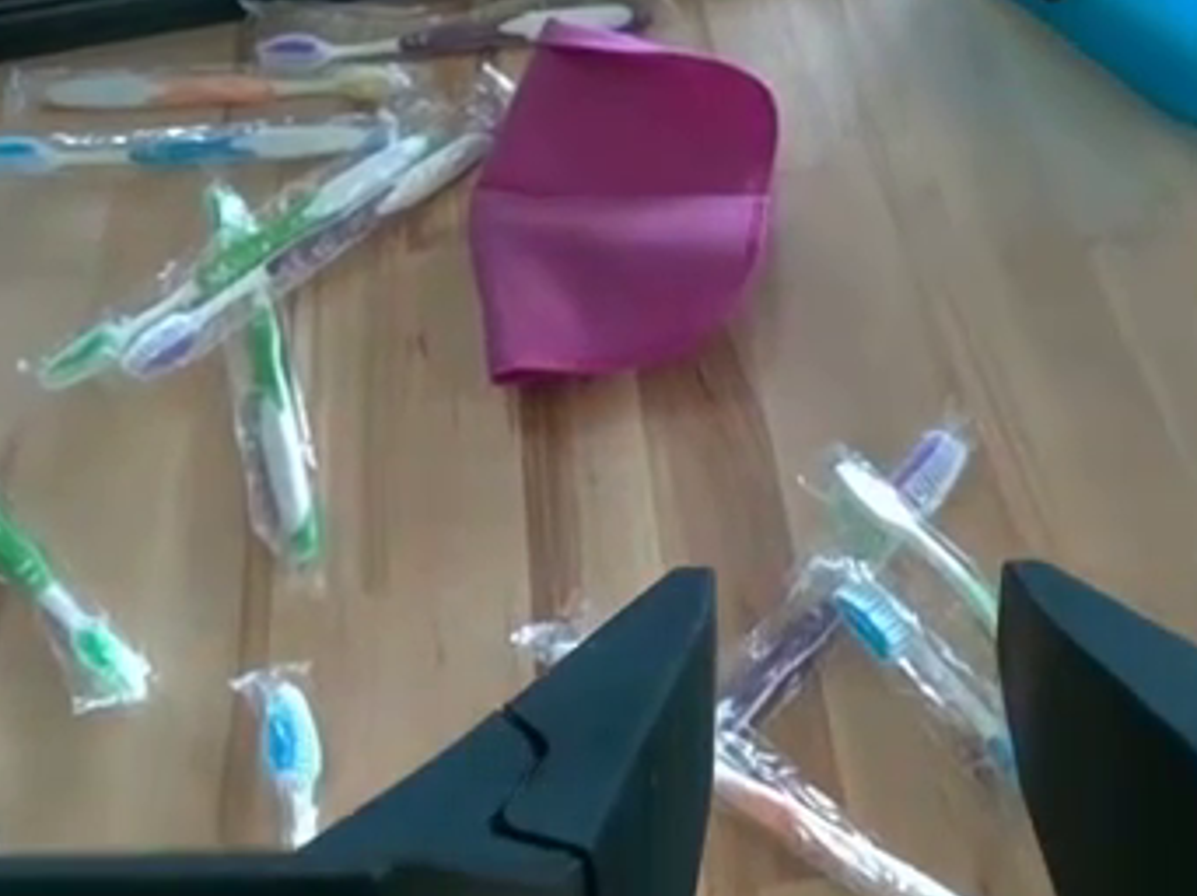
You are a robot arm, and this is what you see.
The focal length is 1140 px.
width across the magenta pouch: 4.7 inches
